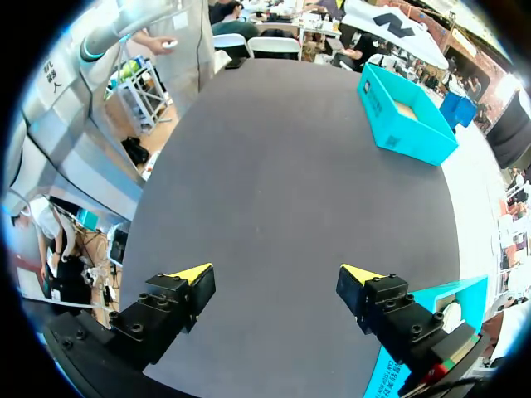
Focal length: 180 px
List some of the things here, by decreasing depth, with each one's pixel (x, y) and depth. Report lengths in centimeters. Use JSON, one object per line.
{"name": "black bag", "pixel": [138, 154], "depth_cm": 126.6}
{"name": "black smartphone", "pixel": [236, 63], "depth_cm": 65.1}

